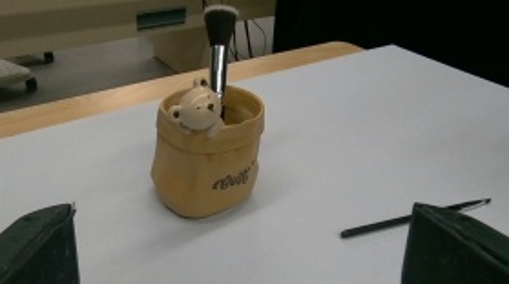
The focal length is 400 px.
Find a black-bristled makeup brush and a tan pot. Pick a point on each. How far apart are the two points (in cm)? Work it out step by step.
Black-bristled makeup brush: at (221, 13), depth ≈ 29.6 cm
Tan pot: at (205, 168), depth ≈ 27.5 cm
Gap across the image ≈ 11.9 cm
Depth gap = 29.6 − 27.5 = 2.1 cm
Distance = √(gap across the image² + depth gap²) = √(11.9² + 2.1²) = 12.1 cm
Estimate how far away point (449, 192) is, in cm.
34.4
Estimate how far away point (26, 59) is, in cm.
207.3
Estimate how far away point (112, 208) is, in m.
0.31
